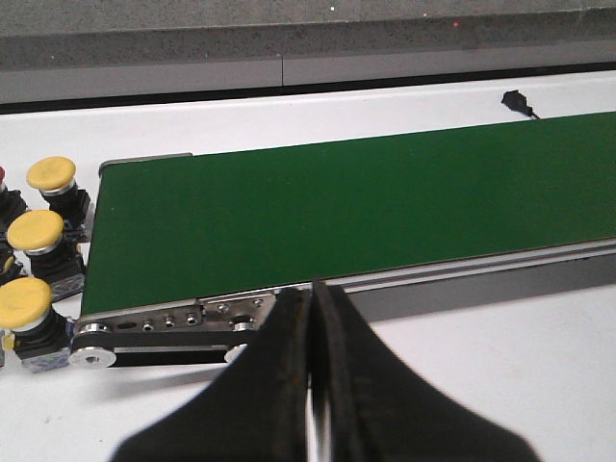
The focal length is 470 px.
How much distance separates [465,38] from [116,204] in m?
0.46

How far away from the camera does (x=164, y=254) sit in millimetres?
346

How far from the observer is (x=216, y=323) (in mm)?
336

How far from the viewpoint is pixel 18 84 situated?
548 millimetres

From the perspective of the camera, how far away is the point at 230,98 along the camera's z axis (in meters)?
0.60

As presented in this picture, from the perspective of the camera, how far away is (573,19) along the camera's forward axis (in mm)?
595

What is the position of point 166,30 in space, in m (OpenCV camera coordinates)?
(-0.155, -0.196, 0.520)

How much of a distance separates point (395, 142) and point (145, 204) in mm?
228

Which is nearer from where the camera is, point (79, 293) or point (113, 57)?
point (79, 293)

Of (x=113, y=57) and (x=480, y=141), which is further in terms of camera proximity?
(x=113, y=57)

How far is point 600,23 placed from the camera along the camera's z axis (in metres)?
0.61

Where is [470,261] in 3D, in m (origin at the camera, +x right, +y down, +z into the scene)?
(0.120, 0.038, 0.353)

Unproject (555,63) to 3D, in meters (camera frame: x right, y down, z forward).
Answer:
(0.339, -0.201, 0.653)

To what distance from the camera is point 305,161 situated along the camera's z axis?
421 millimetres

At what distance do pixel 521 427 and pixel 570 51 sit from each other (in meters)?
0.52

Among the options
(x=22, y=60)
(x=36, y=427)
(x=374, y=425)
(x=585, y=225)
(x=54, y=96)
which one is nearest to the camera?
(x=374, y=425)

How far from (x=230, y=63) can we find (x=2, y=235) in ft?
0.99

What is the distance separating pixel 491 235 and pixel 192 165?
25.4 cm

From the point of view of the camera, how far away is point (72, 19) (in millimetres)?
525

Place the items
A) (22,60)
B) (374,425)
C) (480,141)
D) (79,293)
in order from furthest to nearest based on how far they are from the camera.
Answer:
(22,60), (480,141), (79,293), (374,425)

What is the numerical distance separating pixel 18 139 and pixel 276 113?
29.2 centimetres

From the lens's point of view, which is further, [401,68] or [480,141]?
[401,68]

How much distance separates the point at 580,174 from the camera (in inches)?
16.35
